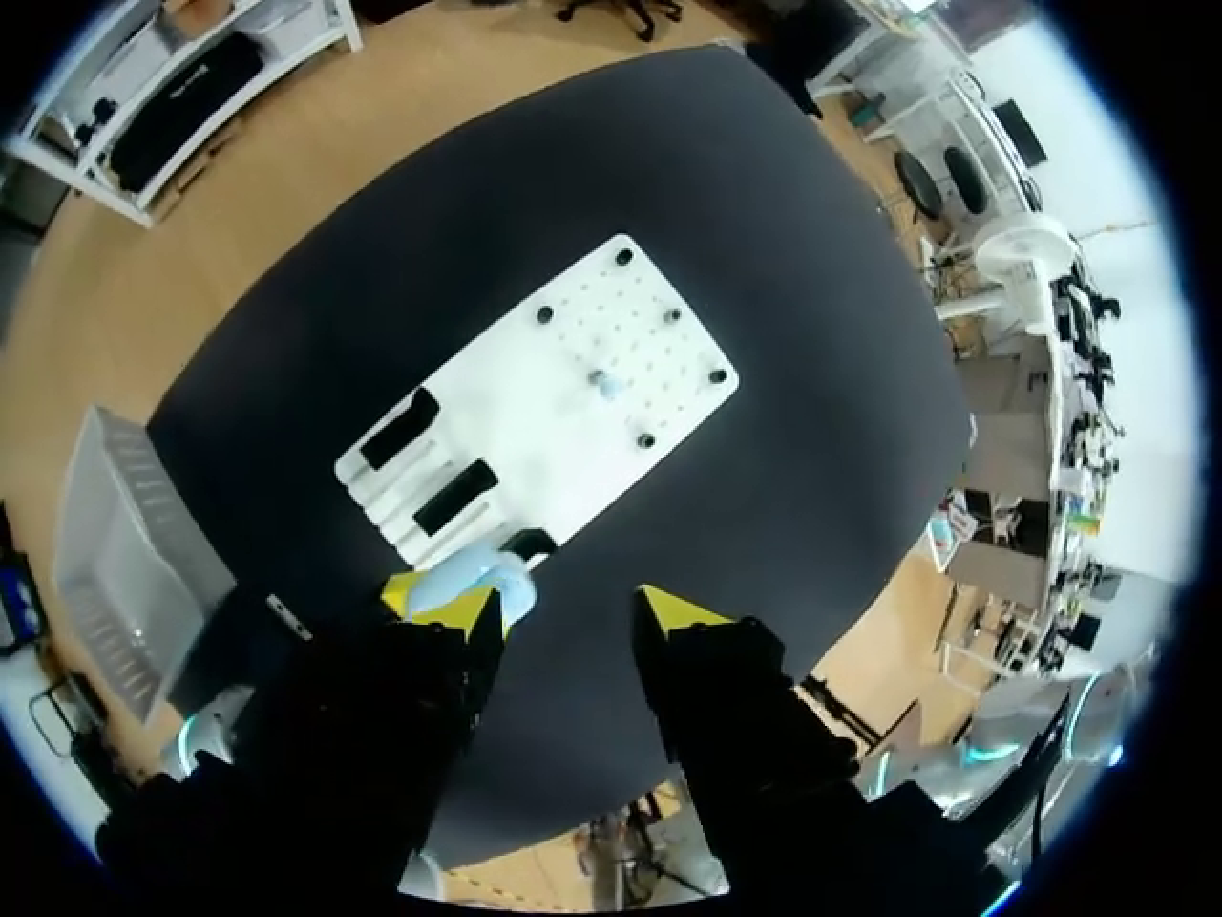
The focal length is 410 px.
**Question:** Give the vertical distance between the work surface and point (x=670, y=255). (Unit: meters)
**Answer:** 0.000 metres

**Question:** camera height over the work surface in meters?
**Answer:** 0.300 metres

